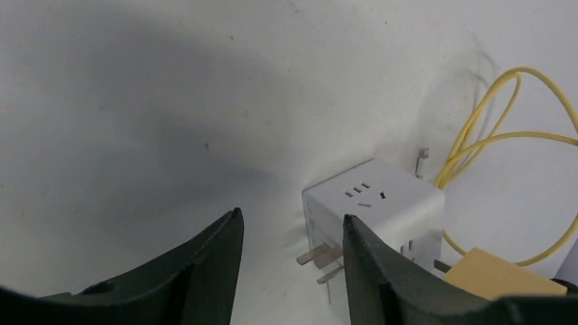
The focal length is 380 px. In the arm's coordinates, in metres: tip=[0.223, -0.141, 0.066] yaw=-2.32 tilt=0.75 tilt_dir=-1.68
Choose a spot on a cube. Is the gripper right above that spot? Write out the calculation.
Cube: at (371, 195)
Going straight down, the gripper lands at: (227, 168)
Gap right in the picture ≈ 0.068 m
Gap up in the picture ≈ -0.020 m
Picture right, in the arm's axes = (cos(yaw), sin(yaw)) = (cos(-2.32), sin(-2.32)) = (-0.681, -0.732)
Picture up, in the arm's axes = (-sin(yaw), cos(yaw)) = (0.732, -0.681)
Move = gap right × picture right + gap up × picture up = 0.068 × (-0.681, -0.732) + (-0.020) × (0.732, -0.681) = (-0.061, -0.036) m
New position = tip + move = (0.223, -0.141) + (-0.061, -0.036) = (0.162, -0.177) m
Length of the move = √((-0.061)² + (-0.036)²) = 0.071 m
Lined up (within 0.02 m)? 0.071 ≥ 0.02, so no
